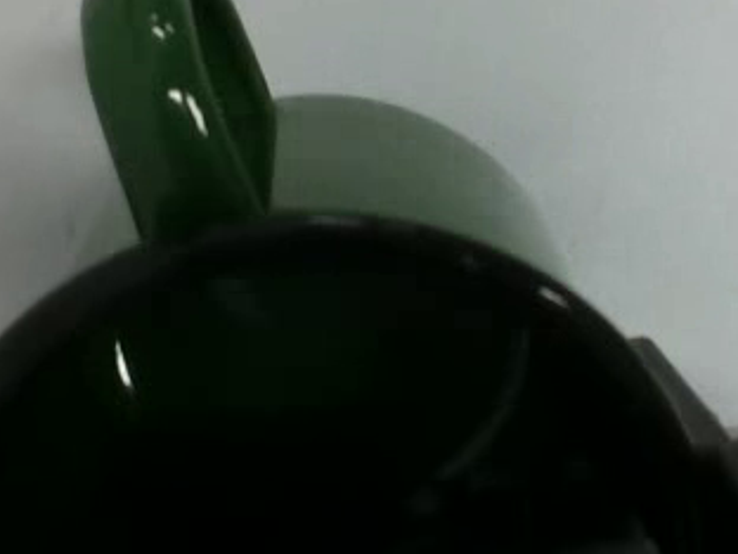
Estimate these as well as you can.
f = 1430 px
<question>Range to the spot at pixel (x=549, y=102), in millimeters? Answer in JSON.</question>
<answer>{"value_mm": 240}</answer>
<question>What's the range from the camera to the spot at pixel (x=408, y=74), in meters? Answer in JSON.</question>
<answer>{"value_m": 0.242}</answer>
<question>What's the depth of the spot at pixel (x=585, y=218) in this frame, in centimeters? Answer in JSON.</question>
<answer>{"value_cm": 24.1}</answer>
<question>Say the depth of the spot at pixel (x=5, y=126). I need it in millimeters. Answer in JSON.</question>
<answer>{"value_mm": 249}</answer>
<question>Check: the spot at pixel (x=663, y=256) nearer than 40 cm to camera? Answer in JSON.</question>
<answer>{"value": true}</answer>
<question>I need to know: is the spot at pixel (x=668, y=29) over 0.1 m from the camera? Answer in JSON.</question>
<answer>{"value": true}</answer>
